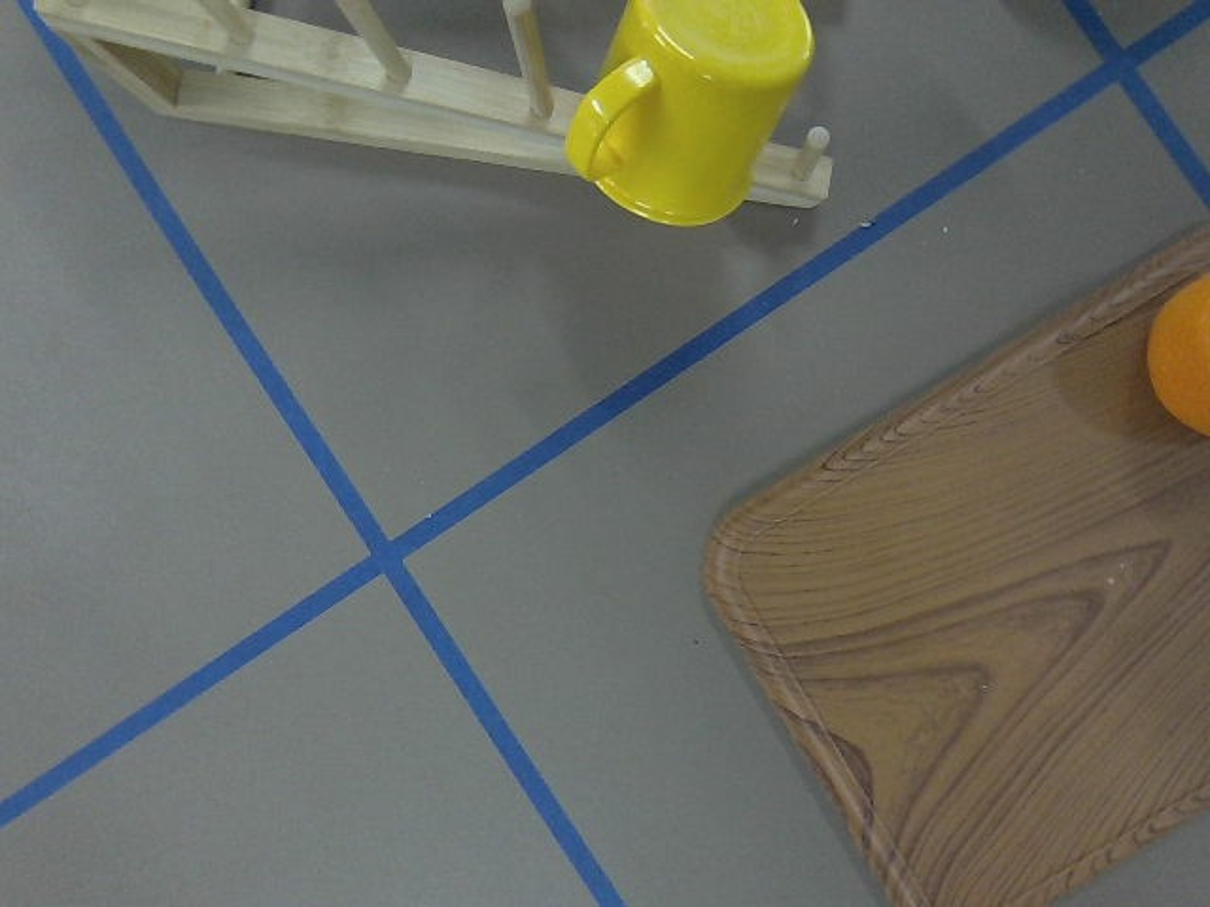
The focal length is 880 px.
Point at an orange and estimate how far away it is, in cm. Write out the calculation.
Pixel: (1178, 344)
Edges: (1178, 291), (1178, 418)
Apparent size = 418 - 291 = 127 px
Real size: about 5.2 cm
Distance from the camera = focal length * real size / apparent size = 880 * 5.2 / 127 = 36.0 cm
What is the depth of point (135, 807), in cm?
40.5
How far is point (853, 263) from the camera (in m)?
0.40
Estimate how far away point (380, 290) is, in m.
0.41
